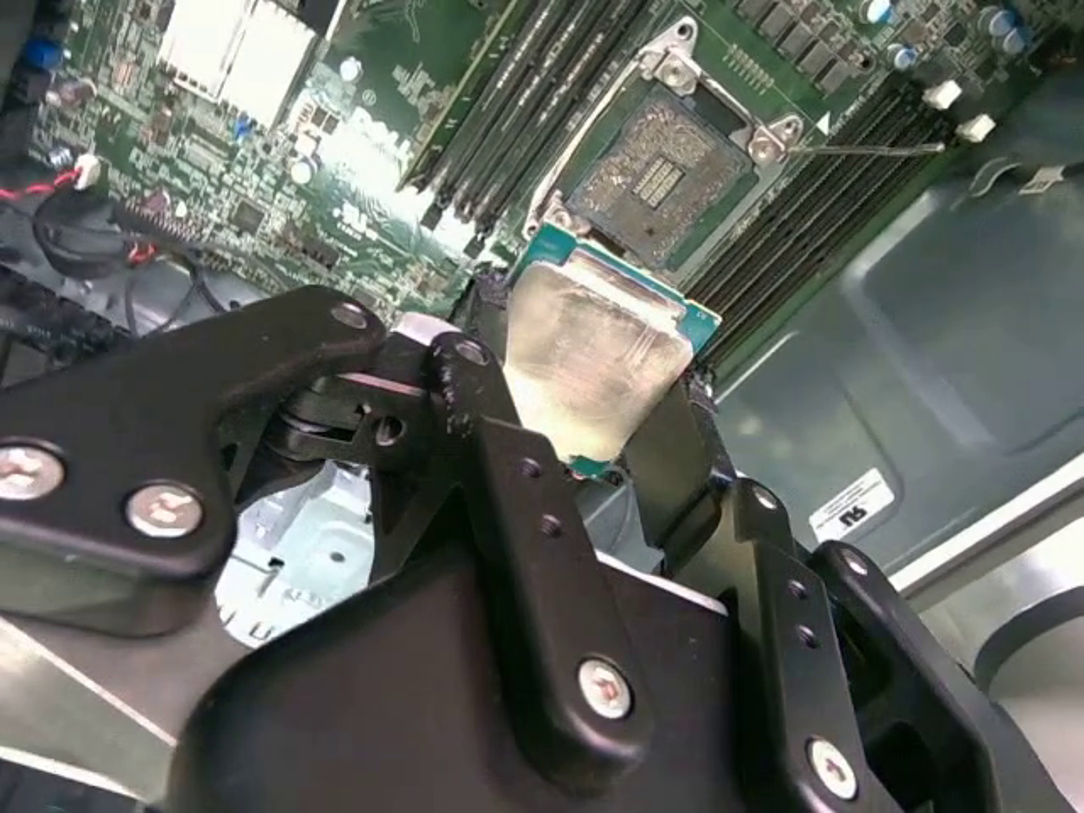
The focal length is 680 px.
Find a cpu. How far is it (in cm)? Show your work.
Location: (602, 348)
Edge pixels: (508, 293), (658, 402)
Span in pixels = sqrt((658 - 508)^2 + (402 - 293)^2) = 185 px
True span ≈ 4.2 cm
Distance = focal length * true span / span in pixels = 680 * 4.2 / 185 = 15.4 cm
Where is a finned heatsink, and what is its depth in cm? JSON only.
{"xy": [246, 51], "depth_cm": 24.1}
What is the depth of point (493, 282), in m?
0.140
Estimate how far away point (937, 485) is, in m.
0.202
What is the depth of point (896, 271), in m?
0.270
